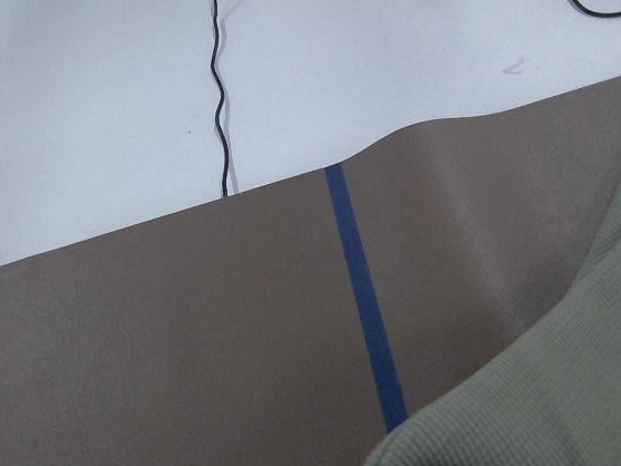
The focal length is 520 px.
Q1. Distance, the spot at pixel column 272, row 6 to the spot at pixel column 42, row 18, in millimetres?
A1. 343mm

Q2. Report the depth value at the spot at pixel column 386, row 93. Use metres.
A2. 0.464m

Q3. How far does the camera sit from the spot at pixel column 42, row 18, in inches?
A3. 27.8in

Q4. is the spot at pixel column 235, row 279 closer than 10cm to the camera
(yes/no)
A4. no

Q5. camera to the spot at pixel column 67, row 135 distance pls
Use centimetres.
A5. 55.2cm

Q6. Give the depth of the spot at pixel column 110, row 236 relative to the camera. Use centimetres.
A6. 31.5cm

